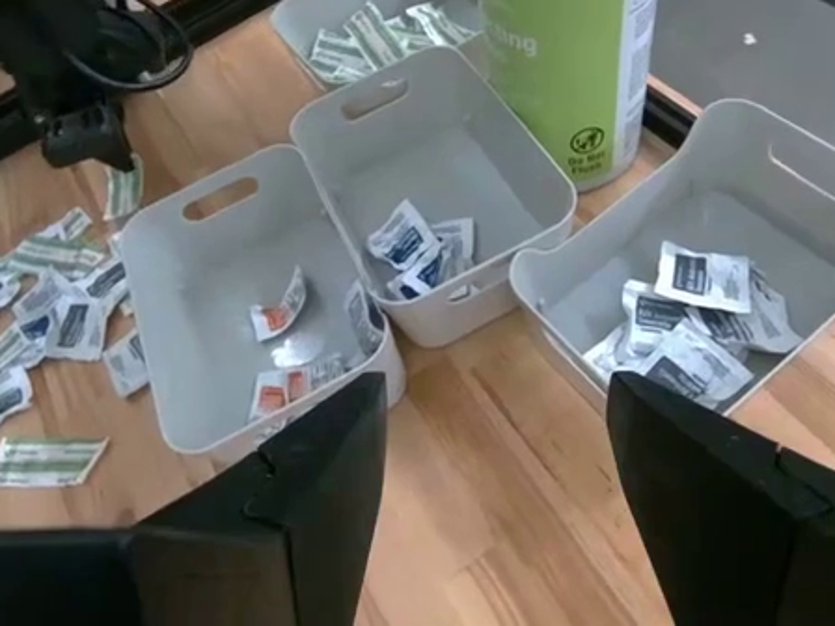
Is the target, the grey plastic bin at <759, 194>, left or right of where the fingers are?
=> right
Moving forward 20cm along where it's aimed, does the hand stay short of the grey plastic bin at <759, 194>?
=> yep
